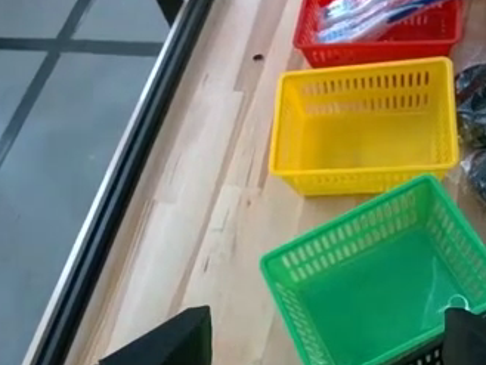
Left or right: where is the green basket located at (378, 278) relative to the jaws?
Right for the green basket located at (378, 278).

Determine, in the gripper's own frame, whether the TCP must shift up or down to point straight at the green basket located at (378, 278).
Go down.

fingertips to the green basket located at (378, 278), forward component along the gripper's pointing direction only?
Roughly 0.275 m ahead of the tips.

